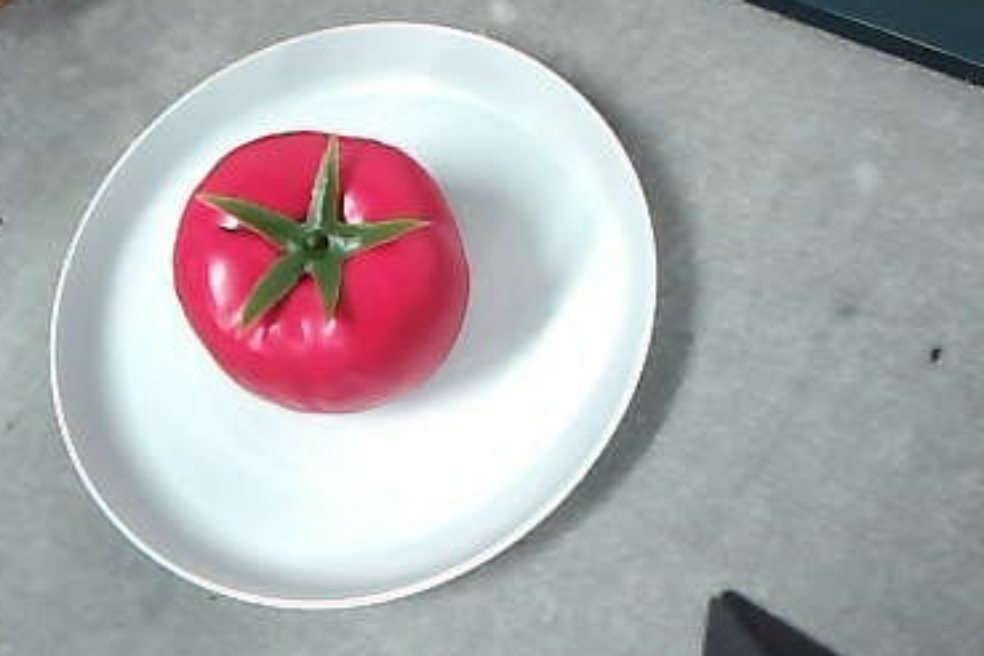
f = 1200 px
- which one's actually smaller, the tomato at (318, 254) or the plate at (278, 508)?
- the tomato
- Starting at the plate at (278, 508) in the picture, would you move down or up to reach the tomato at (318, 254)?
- up
